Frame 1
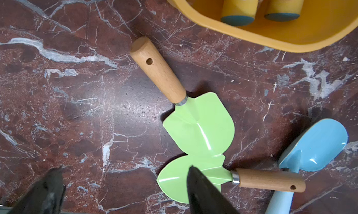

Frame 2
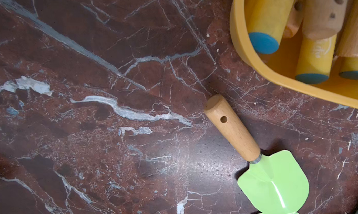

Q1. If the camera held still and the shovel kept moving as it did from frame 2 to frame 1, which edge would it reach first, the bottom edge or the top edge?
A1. the top edge

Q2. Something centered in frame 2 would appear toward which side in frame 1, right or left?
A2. left

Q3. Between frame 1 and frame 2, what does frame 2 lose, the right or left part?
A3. right

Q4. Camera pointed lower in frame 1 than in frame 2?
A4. yes

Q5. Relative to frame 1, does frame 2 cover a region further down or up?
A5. up

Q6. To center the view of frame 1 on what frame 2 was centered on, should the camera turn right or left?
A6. left

